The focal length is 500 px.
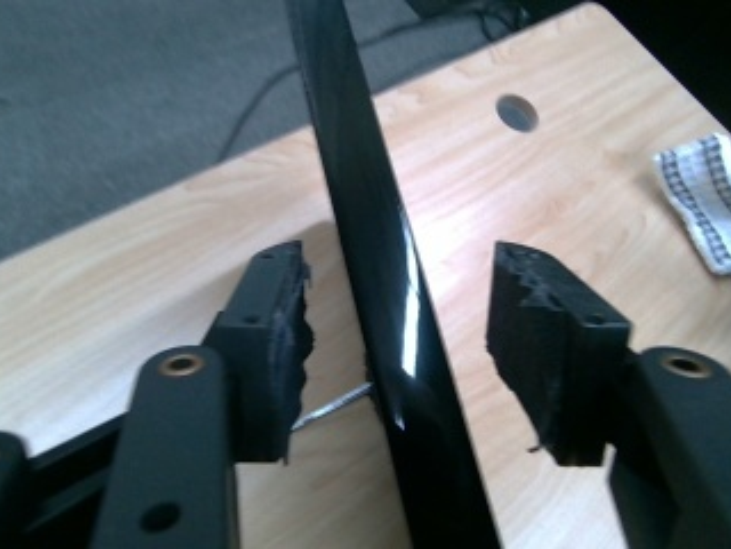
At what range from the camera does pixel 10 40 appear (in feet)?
3.70

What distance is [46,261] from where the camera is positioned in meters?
0.34

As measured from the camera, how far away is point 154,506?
48mm

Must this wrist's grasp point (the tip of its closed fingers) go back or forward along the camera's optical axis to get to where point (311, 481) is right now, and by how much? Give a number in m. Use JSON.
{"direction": "forward", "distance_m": 0.221}

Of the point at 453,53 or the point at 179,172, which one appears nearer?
the point at 179,172

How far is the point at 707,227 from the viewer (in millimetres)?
507

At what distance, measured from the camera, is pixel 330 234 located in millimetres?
410

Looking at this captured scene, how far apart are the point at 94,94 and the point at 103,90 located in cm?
2.4

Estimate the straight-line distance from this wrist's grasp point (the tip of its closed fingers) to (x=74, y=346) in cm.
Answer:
29.7

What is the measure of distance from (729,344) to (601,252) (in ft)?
0.48

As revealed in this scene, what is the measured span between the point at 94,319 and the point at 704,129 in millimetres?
676

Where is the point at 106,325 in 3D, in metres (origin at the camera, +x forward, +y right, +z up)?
(0.336, -0.179, -0.036)

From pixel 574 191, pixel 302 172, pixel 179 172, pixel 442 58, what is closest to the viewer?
pixel 302 172

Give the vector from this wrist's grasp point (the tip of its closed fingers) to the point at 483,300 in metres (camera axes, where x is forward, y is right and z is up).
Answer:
(0.312, 0.093, -0.020)

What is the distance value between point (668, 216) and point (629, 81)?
0.18 metres

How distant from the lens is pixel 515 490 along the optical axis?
0.37 metres

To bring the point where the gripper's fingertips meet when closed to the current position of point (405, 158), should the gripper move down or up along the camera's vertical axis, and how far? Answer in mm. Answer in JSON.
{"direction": "up", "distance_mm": 109}

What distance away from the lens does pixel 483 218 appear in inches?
18.07

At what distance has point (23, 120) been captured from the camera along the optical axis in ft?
3.48

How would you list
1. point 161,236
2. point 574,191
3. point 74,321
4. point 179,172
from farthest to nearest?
1. point 179,172
2. point 574,191
3. point 161,236
4. point 74,321

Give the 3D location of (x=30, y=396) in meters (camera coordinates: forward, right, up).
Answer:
(0.307, -0.214, -0.078)

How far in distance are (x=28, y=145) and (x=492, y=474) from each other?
45.01 inches

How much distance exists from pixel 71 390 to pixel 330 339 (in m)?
0.18

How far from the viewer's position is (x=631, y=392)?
71 millimetres

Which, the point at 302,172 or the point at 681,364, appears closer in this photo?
the point at 681,364

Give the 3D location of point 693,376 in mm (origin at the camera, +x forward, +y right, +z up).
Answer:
(68, 44, -14)

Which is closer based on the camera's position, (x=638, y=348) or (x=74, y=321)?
(x=74, y=321)
